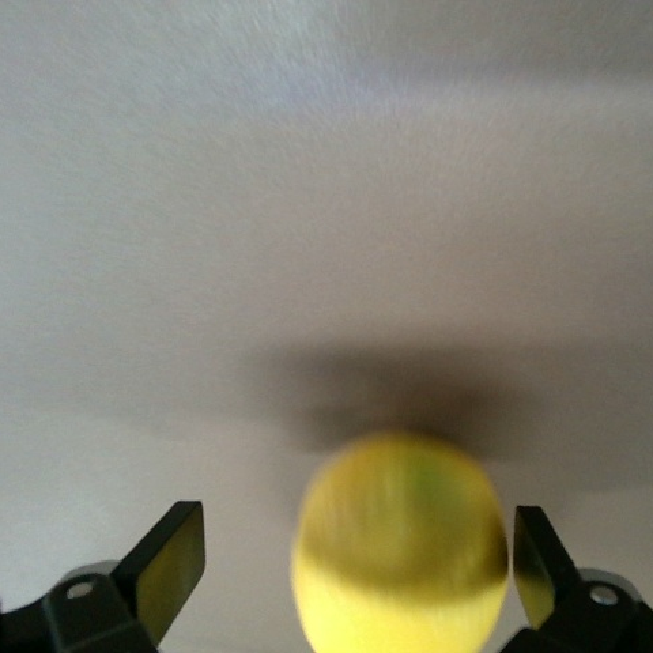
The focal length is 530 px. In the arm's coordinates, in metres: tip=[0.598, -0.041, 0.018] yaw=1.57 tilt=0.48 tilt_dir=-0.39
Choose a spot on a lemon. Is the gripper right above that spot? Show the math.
Lemon: at (402, 551)
Where the gripper would land: (360, 531)
Gap right in the image ≈ 0.018 m
Gap up in the image ≈ 0.023 m (measured parallel to the ground, though from here the point appears below the landing spot)
Image right, in the arm's axes = (cos(yaw), sin(yaw)) = (cos(1.57), sin(1.57)) = (0.001, 1.000)
Image up, in the arm's axes = (-sin(yaw), cos(yaw)) = (-1.000, 0.001)
Move = gap right × image right + gap up × image up = 0.018 × (0.001, 1.000) + 0.023 × (-1.000, 0.001) = (-0.023, 0.018) m
Target = tip + move = (0.598, -0.041) + (-0.023, 0.018) = (0.575, -0.023) m
Distance to move = √((-0.023)² + 0.018²) = 0.029 m
Lined up (within 0.02 m)? 0.029 ≥ 0.02, so no
